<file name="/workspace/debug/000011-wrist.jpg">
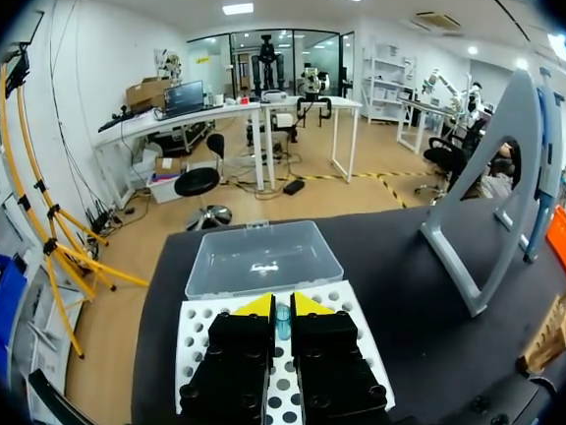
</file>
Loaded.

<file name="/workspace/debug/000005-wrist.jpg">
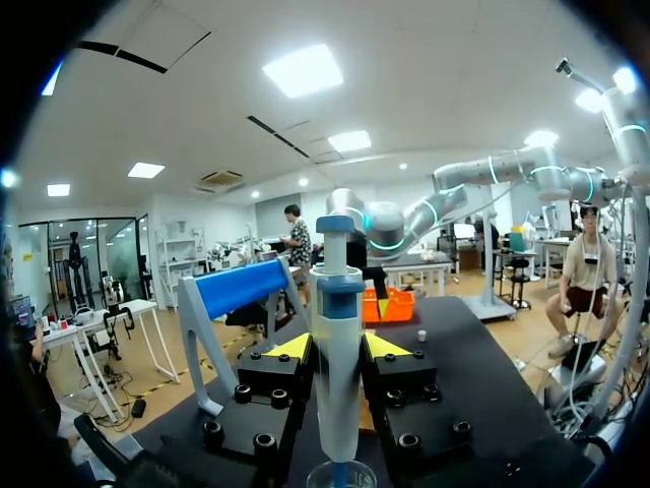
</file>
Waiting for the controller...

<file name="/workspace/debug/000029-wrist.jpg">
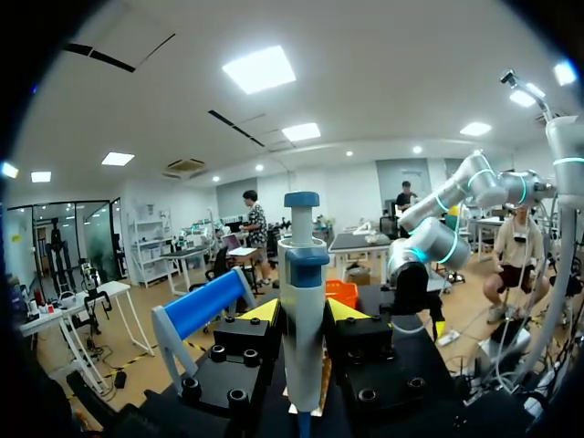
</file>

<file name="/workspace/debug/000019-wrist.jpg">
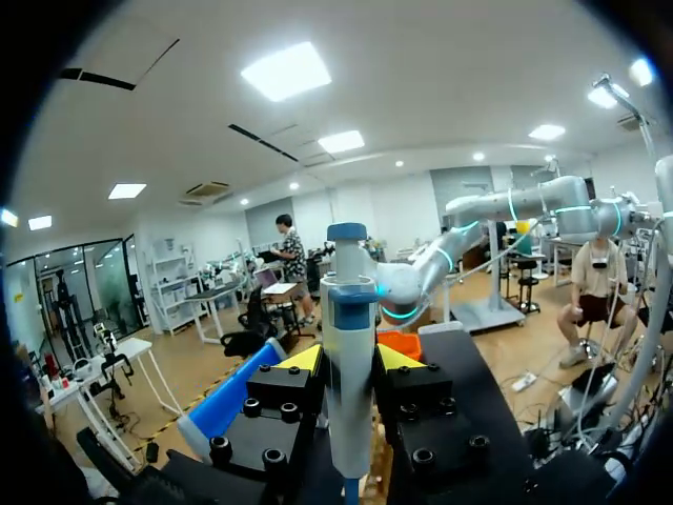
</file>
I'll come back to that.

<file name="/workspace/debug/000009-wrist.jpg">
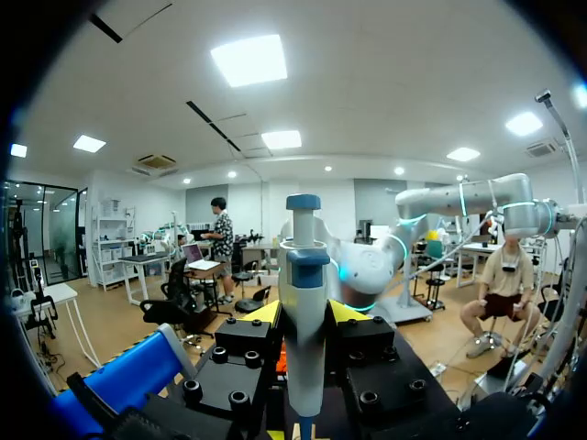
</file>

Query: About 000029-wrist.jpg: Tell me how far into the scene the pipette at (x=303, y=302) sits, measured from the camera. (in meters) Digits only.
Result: 0.08
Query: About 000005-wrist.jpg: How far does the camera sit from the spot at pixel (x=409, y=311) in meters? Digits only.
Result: 0.69
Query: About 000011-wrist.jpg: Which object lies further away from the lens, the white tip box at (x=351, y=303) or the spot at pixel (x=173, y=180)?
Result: spot at pixel (x=173, y=180)
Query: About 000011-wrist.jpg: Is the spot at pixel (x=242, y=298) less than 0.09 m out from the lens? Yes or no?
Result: No.
